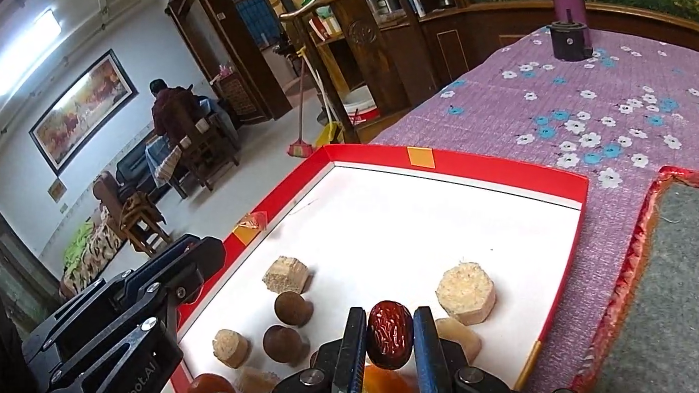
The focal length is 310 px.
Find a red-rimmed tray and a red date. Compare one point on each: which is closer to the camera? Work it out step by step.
Red-rimmed tray: at (501, 170), depth ≈ 20.5 cm
Red date: at (390, 334), depth ≈ 11.0 cm
Depths: 11.0 < 20.5
Closer to the camera: red date
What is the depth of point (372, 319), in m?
0.115
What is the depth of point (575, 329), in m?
0.142
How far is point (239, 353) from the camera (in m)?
0.190
